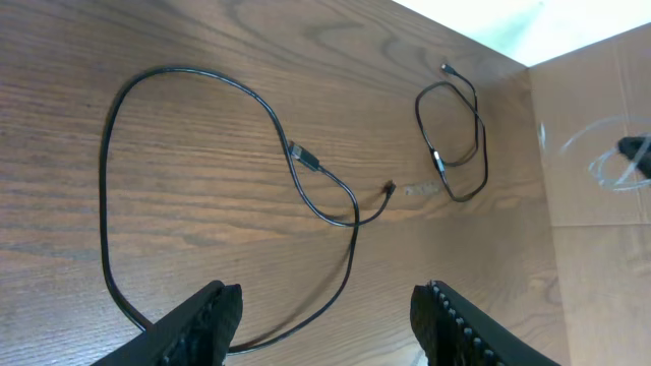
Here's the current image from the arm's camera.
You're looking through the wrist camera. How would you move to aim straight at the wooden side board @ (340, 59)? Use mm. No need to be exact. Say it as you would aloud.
Right by sixteen millimetres, up by twenty-seven millimetres
